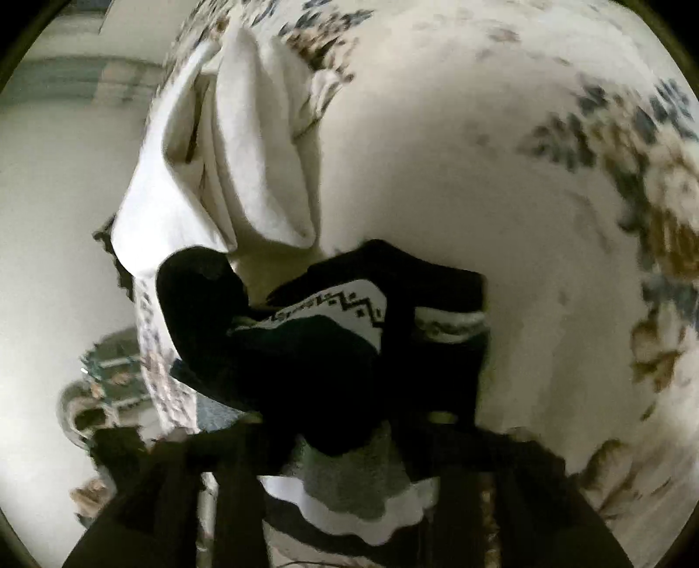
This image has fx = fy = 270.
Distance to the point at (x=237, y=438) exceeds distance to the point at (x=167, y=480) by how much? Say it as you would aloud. one inch
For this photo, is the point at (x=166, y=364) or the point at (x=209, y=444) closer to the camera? the point at (x=209, y=444)
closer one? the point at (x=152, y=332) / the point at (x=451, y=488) the point at (x=451, y=488)
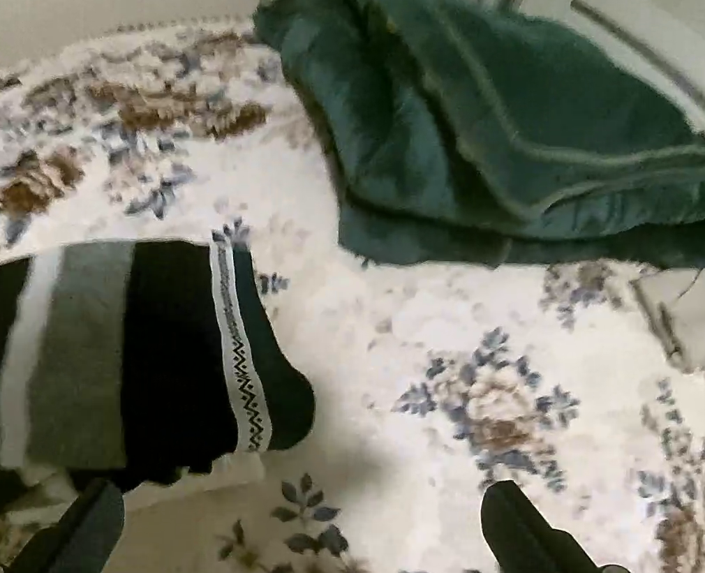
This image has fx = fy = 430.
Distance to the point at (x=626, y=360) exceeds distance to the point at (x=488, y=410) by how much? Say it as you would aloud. three inches
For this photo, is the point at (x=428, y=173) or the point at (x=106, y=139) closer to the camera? the point at (x=428, y=173)
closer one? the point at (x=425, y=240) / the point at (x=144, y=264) the point at (x=144, y=264)
